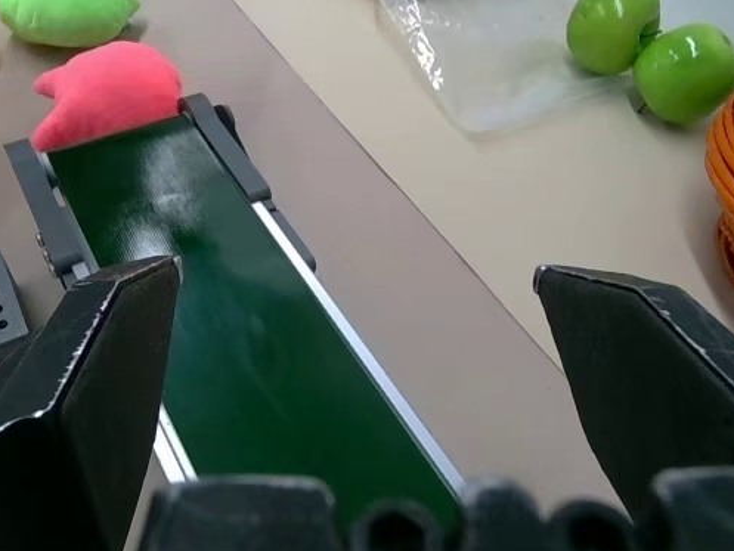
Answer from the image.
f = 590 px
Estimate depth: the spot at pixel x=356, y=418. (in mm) Around 227 millimeters.
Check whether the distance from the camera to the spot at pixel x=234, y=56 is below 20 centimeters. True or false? False
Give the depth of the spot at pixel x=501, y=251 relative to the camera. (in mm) Roughly 384 millimeters.
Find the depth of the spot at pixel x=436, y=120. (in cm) 46.1 centimeters or so.
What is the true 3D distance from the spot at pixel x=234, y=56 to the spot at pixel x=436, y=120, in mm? About 175 millimeters.
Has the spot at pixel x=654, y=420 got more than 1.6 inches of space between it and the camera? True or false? True
